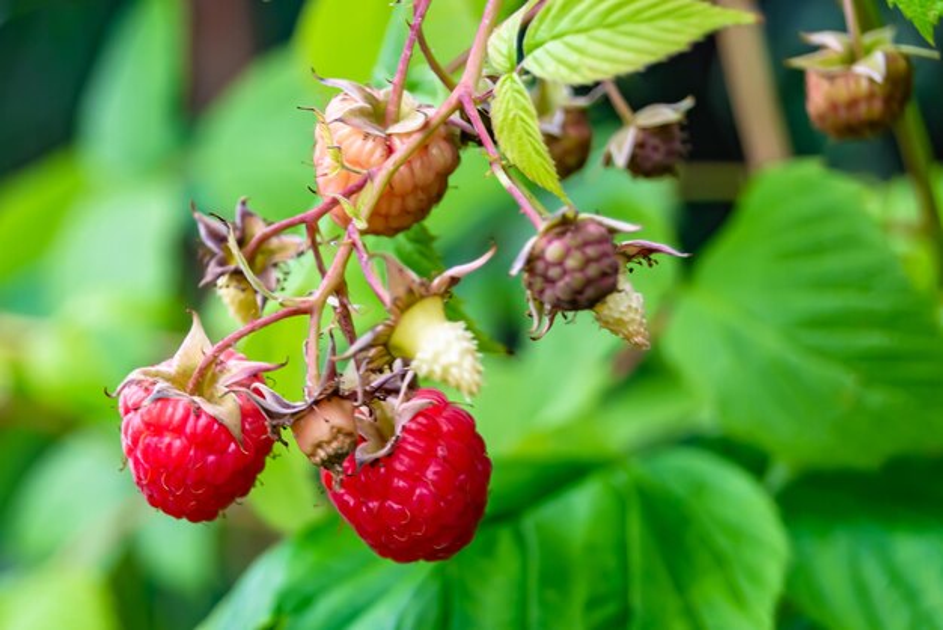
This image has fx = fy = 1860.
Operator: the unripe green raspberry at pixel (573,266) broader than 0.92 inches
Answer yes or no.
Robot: no
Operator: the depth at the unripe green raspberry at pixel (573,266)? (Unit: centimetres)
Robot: 21.0
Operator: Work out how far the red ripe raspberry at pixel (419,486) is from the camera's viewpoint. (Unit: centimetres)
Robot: 22.6
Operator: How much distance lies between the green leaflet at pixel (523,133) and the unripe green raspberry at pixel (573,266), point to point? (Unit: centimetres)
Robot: 1.9
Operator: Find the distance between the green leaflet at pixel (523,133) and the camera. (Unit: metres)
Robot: 0.219
